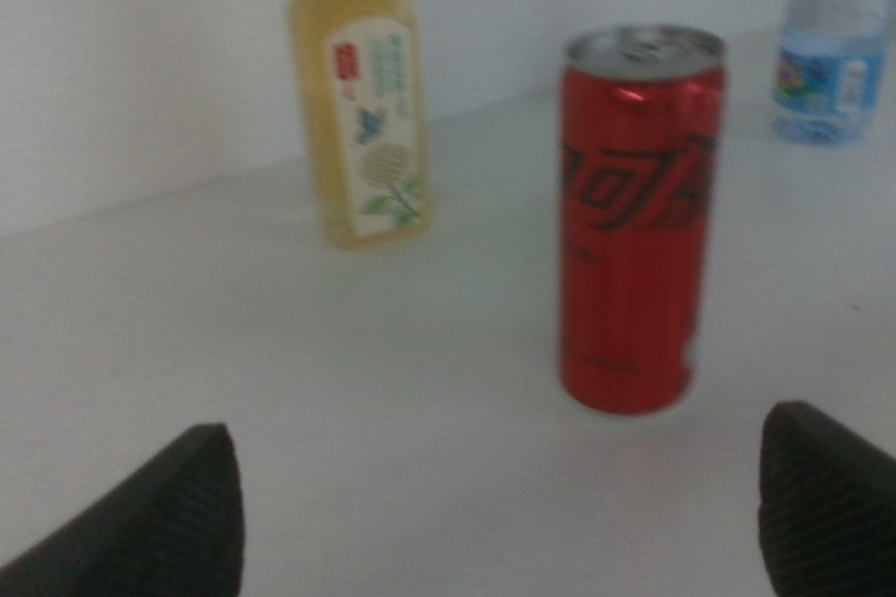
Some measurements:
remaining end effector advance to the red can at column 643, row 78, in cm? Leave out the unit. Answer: 17.3
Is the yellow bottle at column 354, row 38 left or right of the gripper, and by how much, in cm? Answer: left by 6.7
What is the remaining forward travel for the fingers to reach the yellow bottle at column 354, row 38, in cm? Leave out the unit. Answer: 34.1
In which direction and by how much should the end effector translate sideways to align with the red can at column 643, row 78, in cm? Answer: right by 4.8
